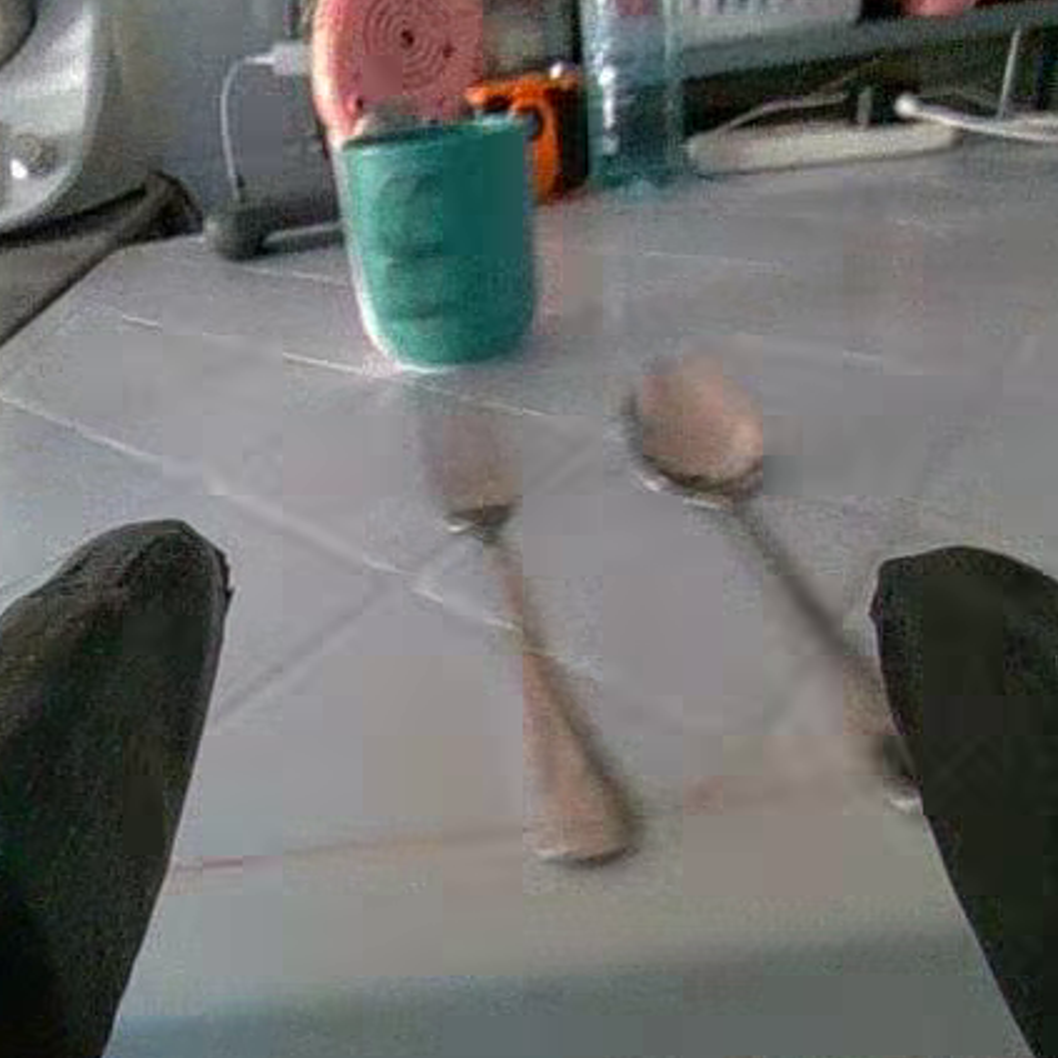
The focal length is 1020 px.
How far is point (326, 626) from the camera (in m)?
0.258
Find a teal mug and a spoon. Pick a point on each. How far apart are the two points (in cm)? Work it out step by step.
Teal mug: at (433, 196), depth ≈ 37.7 cm
Spoon: at (696, 433), depth ≈ 30.6 cm
Difference across the image ≈ 12.3 cm
Depth difference = 37.7 - 30.6 = 7.1 cm
Straight-line distance = √(difference across the image² + depth difference²) = √(12.3² + 7.1²) = 14.2 cm
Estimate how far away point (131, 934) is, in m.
0.079
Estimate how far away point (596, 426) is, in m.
0.348
